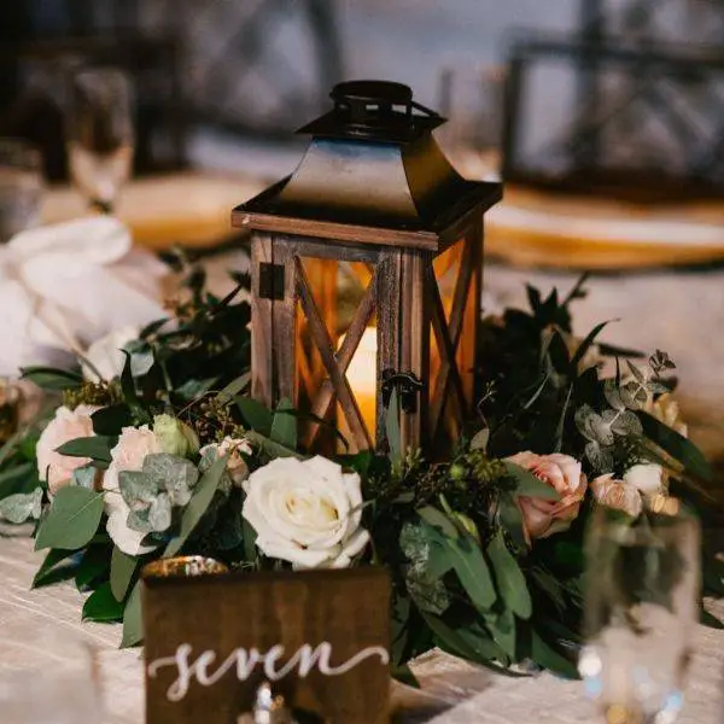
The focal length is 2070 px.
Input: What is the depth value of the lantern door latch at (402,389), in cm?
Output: Approximately 146.1 cm.
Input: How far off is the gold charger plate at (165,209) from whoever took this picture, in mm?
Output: Approximately 2592 mm.
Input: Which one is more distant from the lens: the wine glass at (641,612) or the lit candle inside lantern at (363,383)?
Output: The lit candle inside lantern.
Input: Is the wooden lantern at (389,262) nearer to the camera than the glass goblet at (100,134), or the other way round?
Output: Should be the wooden lantern.
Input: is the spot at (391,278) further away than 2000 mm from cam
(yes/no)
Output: no
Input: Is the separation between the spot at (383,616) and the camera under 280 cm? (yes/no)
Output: yes
